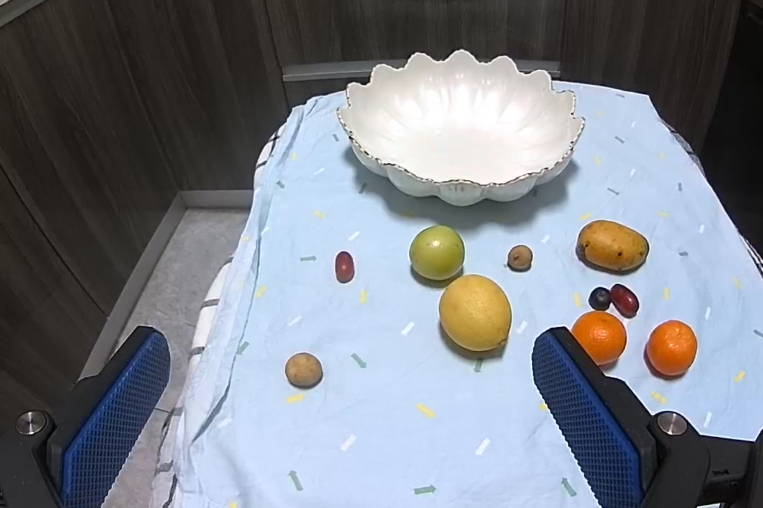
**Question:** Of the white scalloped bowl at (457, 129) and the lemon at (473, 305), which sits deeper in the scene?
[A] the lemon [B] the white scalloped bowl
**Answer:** B

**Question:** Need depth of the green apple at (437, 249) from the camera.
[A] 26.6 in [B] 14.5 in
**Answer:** B

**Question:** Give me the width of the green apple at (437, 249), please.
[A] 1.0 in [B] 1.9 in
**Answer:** B

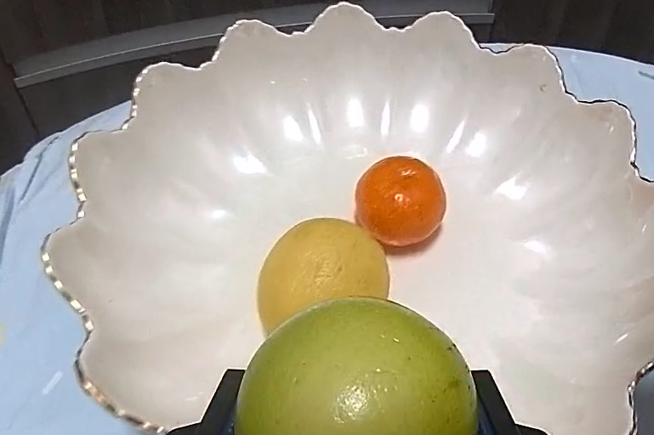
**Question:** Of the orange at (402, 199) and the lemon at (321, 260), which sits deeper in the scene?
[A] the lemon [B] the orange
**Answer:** B

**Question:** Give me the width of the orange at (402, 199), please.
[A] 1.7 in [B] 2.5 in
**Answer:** A

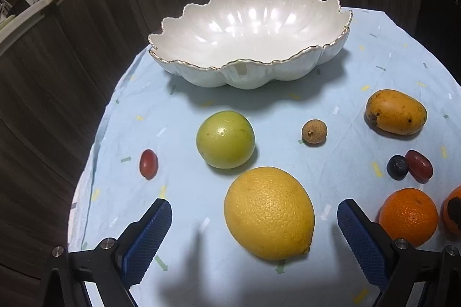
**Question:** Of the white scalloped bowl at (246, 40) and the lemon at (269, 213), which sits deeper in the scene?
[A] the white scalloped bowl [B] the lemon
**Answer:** A

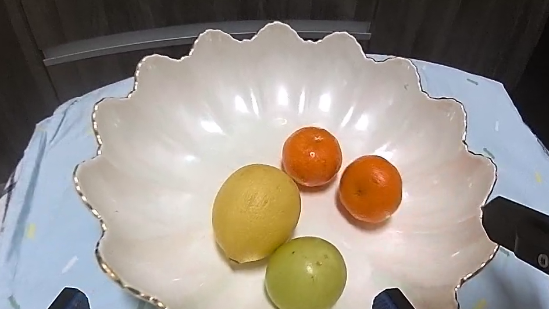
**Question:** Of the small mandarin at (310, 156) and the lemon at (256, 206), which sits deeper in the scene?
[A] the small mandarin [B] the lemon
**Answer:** A

